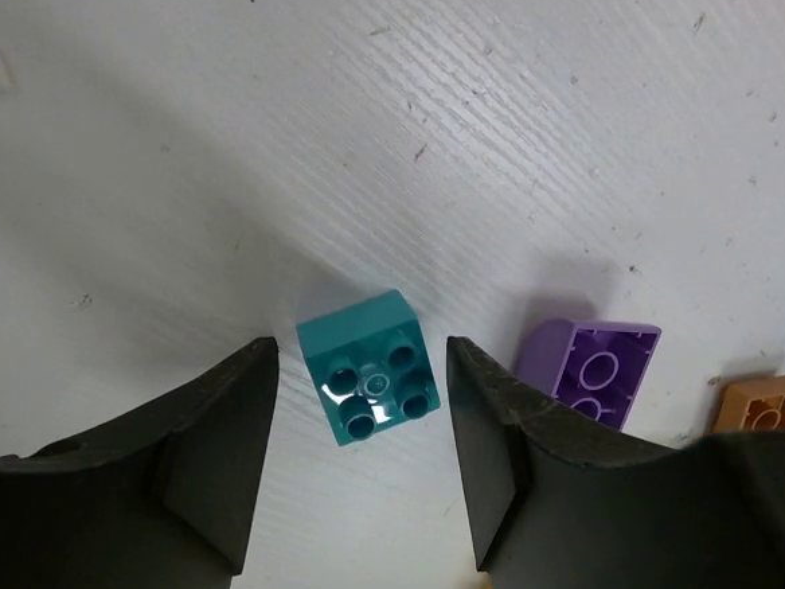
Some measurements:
Input: In a mirror-image copy of the picture, is the purple brick at 590,370 farther right than the brown brick at 758,404?
Output: yes
Input: Moving the purple brick at 590,370 which way, right or left, would make it less off-centre in the picture?
Output: left
